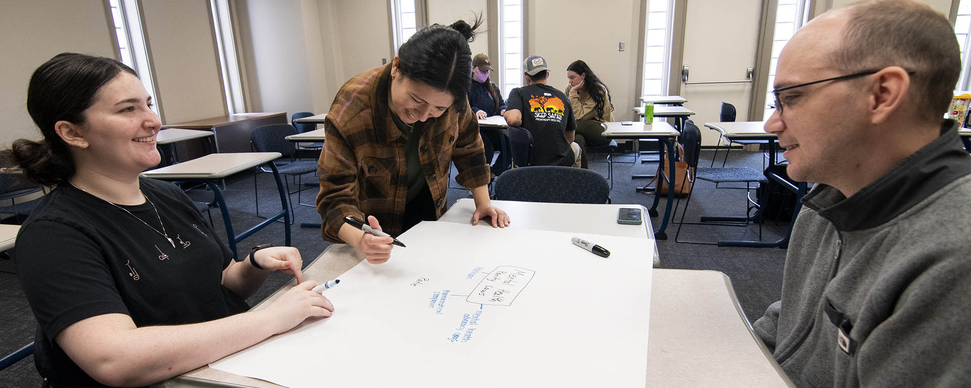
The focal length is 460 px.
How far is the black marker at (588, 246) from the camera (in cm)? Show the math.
Edges: (571, 239), (610, 255)
Real span across the line of sight ≈ 10.7 cm
Span in the image = √((610 - 571)² + (255 - 239)²) = 42 px
Distance from the camera = focal length × real span / span in the image = 460 × 10.7 / 42 = 117.2 cm
